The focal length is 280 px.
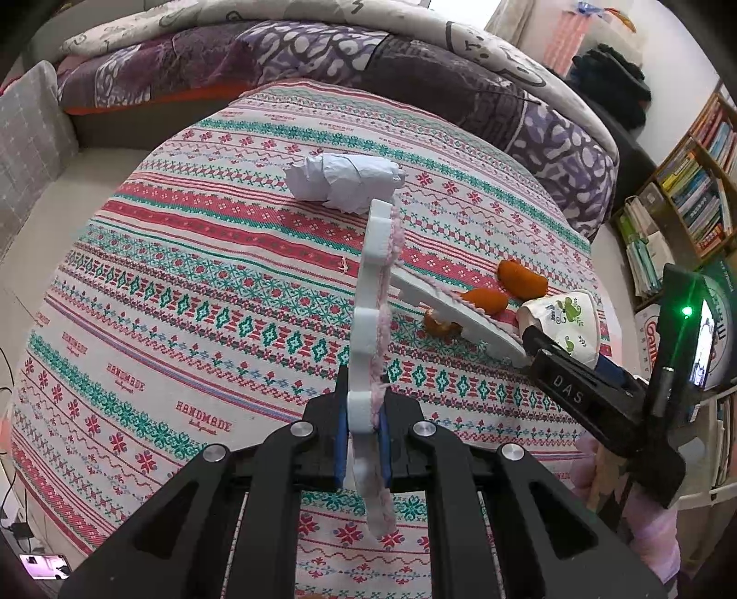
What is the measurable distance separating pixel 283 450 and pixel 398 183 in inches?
8.10

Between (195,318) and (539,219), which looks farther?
(539,219)

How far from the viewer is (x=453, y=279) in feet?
0.753

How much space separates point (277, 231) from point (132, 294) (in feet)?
0.435

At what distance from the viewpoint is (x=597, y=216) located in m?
0.374

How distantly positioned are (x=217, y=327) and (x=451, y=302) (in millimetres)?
158

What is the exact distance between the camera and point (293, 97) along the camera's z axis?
312 mm

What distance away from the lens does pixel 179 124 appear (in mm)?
467

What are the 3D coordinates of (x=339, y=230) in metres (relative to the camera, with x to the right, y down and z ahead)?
(-0.020, -0.062, 0.227)

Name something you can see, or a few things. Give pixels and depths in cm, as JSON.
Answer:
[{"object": "patterned bedspread", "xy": [203, 419], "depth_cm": 15.0}]

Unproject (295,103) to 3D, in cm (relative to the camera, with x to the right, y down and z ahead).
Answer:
(-9.1, -27.1, 30.3)

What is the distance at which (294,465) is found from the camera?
6.5 centimetres

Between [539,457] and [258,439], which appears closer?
[258,439]

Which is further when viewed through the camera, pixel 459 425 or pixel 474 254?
pixel 474 254

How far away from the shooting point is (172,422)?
0.470 feet

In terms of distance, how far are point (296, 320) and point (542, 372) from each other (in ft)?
0.527

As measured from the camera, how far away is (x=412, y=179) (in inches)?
10.44

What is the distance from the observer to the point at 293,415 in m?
0.164
